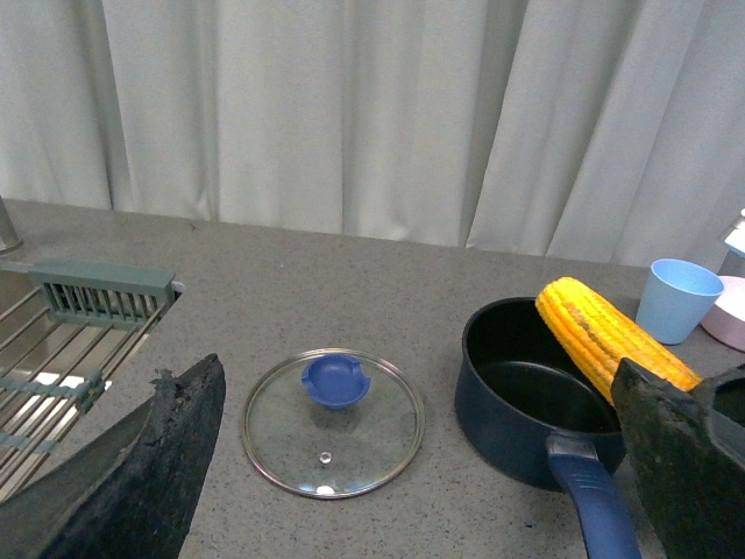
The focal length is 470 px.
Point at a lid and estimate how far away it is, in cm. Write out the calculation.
Location: (334, 423)
Edge pixels: (240, 424), (424, 424)
Size in the image = 424 - 240 = 184 px
True size ≈ 16.9 cm
Distance from the camera = focal length × true size / size in the image = 470 × 16.9 / 184 = 43.2 cm
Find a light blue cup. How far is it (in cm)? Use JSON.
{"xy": [678, 301], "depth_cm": 52.0}
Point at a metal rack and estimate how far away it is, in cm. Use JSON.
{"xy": [58, 351], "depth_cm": 60.1}
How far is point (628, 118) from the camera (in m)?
0.583
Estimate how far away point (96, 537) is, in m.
0.060
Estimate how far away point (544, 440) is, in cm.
34.6
